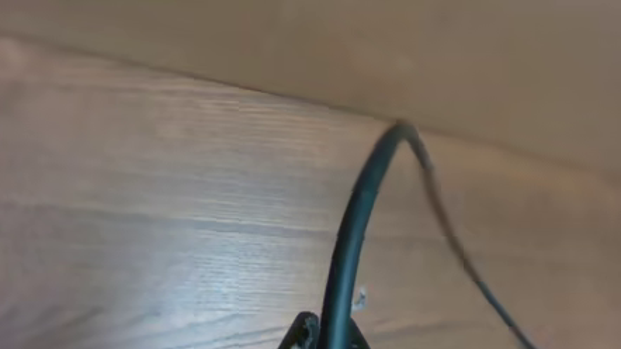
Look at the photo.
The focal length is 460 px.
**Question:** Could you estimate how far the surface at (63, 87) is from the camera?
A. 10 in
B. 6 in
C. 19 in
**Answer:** C.

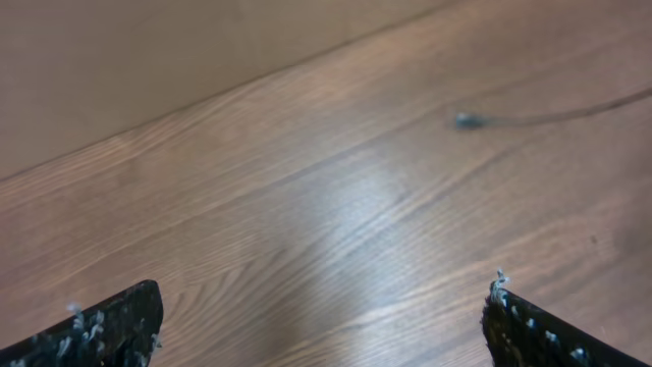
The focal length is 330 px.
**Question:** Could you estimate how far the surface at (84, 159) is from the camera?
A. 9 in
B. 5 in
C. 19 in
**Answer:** C.

